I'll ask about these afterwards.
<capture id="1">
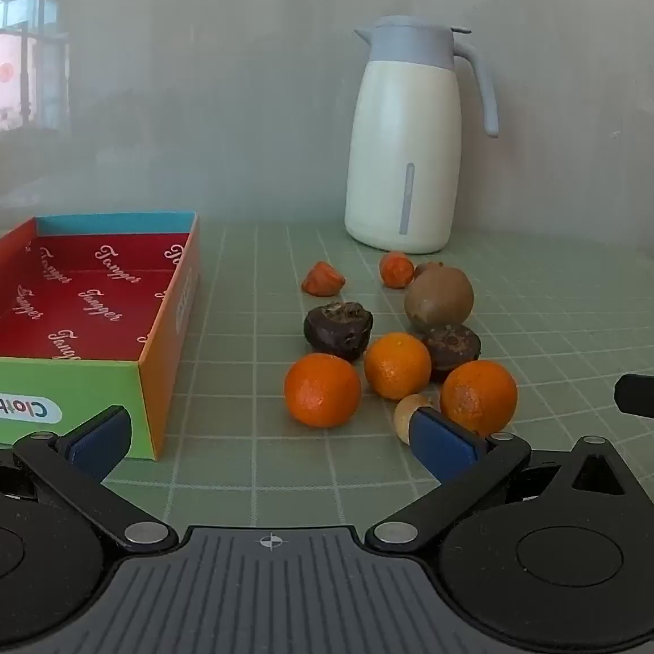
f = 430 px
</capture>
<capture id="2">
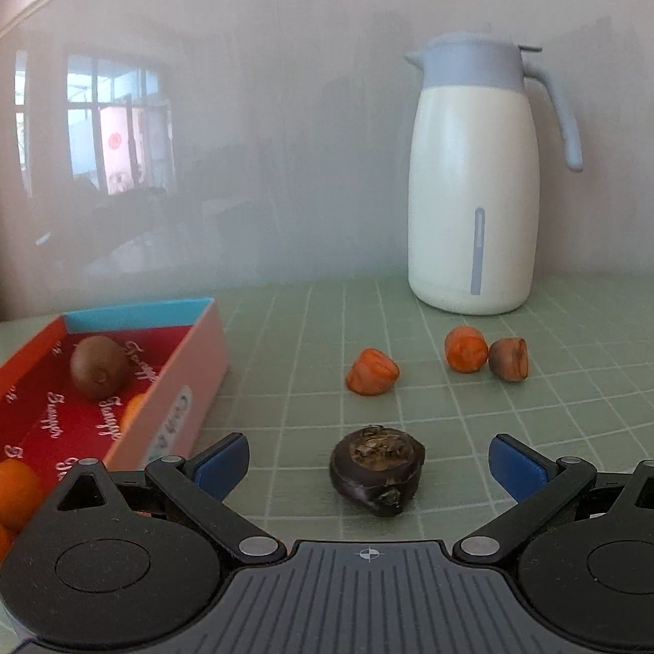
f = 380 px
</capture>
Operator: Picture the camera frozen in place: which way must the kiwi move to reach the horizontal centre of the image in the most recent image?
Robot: right
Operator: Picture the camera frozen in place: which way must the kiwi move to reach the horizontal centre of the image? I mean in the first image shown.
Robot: left
